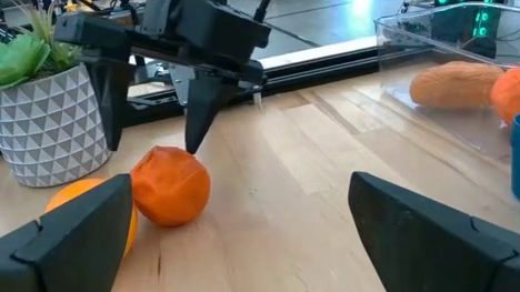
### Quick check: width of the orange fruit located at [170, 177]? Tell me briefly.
The orange fruit located at [170, 177] is roughly 6.8 centimeters across.

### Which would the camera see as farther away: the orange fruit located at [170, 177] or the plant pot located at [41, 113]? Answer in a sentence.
Between the orange fruit located at [170, 177] and the plant pot located at [41, 113], the greater distance from the camera belongs to the plant pot.

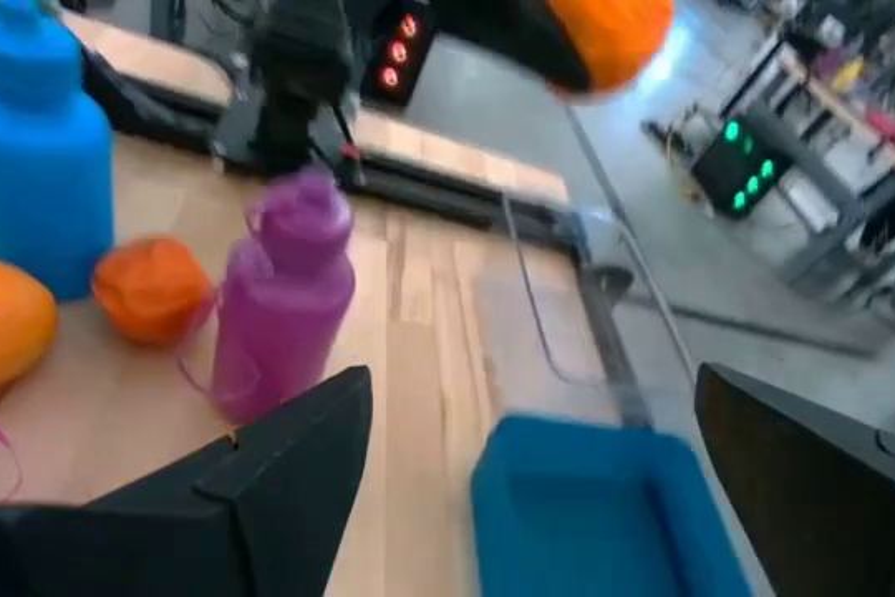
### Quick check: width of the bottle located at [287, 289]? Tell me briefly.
The bottle located at [287, 289] is roughly 6.6 centimeters across.

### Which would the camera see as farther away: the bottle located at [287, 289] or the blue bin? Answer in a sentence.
Between the bottle located at [287, 289] and the blue bin, the greater distance from the camera belongs to the blue bin.

